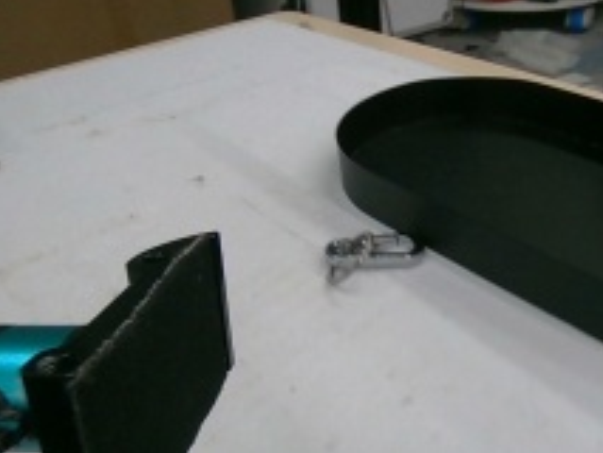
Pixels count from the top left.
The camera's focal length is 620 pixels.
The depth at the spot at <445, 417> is 21.2 centimetres.
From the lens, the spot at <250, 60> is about 60.8 centimetres away.
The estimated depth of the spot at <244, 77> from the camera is 56.3 centimetres.
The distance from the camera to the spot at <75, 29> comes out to 185.7 centimetres.
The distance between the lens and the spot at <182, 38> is 70.5 centimetres.
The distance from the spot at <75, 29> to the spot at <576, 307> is 187.0 centimetres.
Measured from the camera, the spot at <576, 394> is 21.0 centimetres away.
